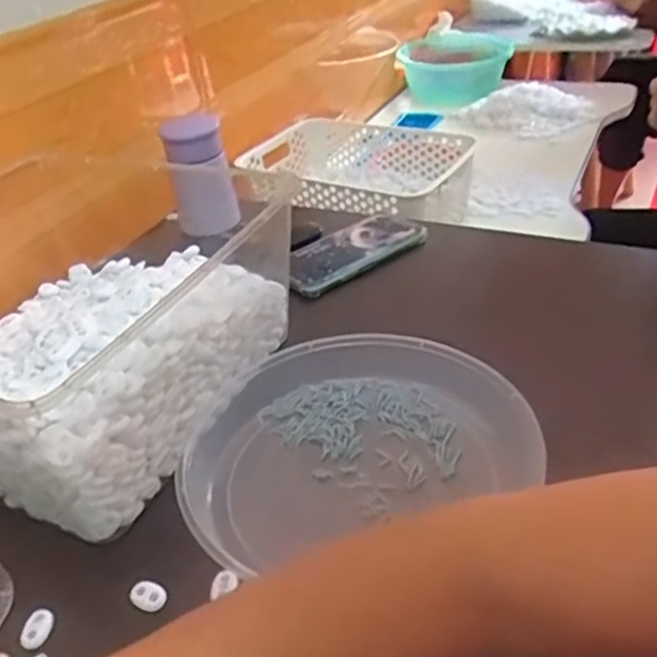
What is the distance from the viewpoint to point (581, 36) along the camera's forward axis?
1.522 meters

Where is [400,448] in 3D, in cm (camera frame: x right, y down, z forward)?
(5.2, 8.6, 47.9)

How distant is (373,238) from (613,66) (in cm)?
158.8

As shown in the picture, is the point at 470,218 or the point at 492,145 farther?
the point at 492,145

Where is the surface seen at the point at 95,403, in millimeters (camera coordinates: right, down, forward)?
(-140, 45, 401)

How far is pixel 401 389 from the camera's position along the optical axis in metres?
0.530

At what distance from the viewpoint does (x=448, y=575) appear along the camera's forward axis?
0.268 metres

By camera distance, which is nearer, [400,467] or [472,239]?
[400,467]

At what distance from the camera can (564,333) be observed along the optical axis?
82.5 cm

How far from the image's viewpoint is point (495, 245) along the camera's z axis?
2.461 feet

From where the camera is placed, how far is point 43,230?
2.216ft

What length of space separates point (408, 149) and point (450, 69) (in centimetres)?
41.9

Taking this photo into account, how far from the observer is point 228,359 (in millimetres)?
507

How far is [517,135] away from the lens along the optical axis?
4.179 ft

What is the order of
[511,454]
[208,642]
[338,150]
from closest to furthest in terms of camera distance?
1. [208,642]
2. [511,454]
3. [338,150]

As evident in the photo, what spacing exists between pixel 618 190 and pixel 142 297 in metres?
2.082

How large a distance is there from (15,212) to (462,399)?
46.1 centimetres

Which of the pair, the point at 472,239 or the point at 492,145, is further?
the point at 492,145

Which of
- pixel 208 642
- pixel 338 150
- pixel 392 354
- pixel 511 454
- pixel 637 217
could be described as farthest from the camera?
pixel 637 217

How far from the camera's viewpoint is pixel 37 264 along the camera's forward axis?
0.678 meters

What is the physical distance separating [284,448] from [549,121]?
1.020 m

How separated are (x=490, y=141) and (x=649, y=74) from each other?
1.072m

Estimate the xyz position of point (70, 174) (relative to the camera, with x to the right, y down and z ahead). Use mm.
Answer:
(-265, -158, 686)
